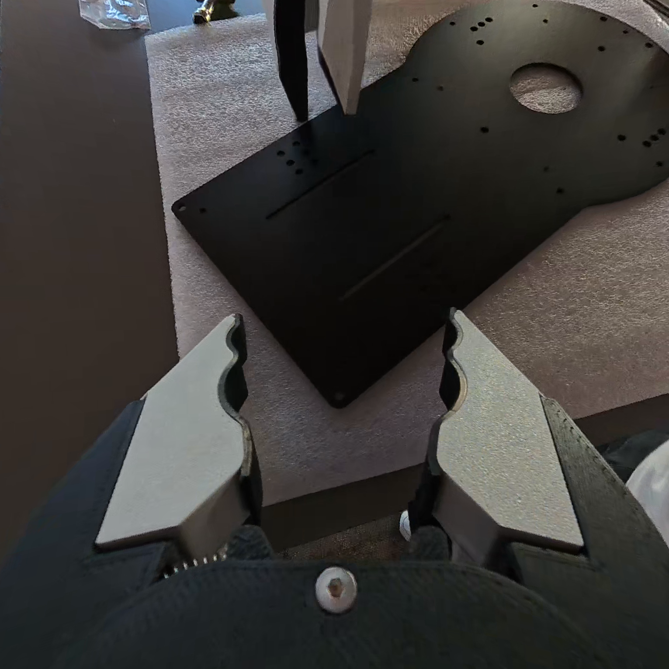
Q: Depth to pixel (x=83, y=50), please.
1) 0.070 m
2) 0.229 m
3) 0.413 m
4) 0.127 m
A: 2
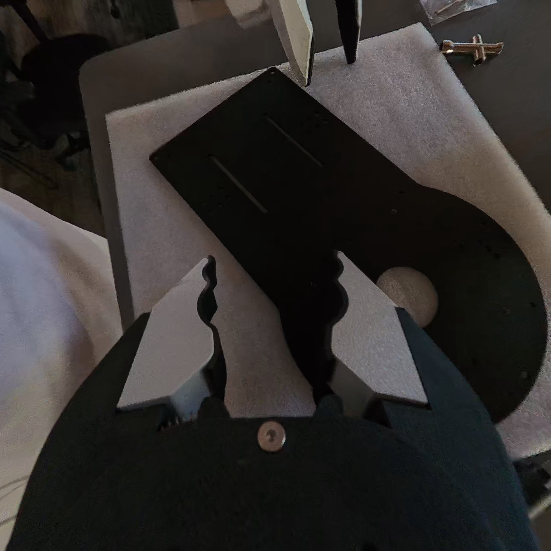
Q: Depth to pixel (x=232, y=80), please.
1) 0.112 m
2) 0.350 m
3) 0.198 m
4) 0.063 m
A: 3
